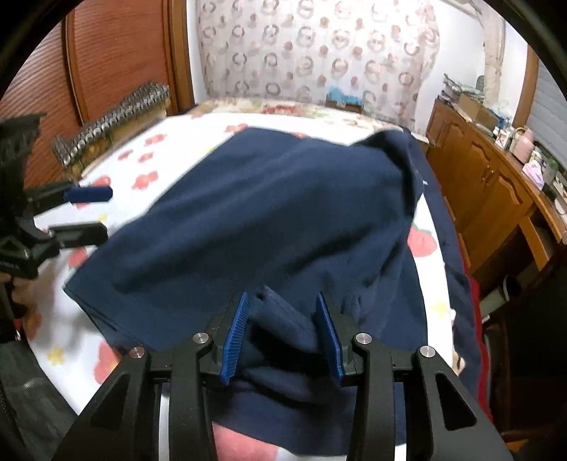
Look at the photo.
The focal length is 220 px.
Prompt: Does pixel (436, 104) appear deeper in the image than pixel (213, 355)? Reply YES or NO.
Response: YES

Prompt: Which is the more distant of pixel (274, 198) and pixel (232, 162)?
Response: pixel (232, 162)

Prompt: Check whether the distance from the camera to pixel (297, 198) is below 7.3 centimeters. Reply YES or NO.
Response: NO

